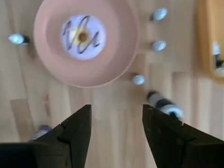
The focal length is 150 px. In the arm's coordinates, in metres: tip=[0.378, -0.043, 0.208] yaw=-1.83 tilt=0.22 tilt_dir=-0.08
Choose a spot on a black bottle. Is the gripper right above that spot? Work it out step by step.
Black bottle: at (162, 103)
Where the gripper would land: (113, 80)
Offset right in the picture ≈ 0.084 m
Offset up in the picture ≈ -0.035 m
Picture right, in the arm's axes = (cos(yaw), sin(yaw)) = (cos(-1.83), sin(-1.83)) = (-0.256, -0.967)
Picture up, in the arm's axes = (-sin(yaw), cos(yaw)) = (0.967, -0.256)
Move = offset right * picture right + offset up * picture up = 0.084 * (-0.256, -0.967) + (-0.035) * (0.967, -0.256) = (-0.055, -0.072) m
New position = tip + move = (0.378, -0.043) + (-0.055, -0.072) = (0.323, -0.115) m
Distance to move = sqrt((-0.055)^2 + (-0.072)^2) = 0.091 m
Lined up (within 0.02 m)? 0.091 >= 0.02, so no
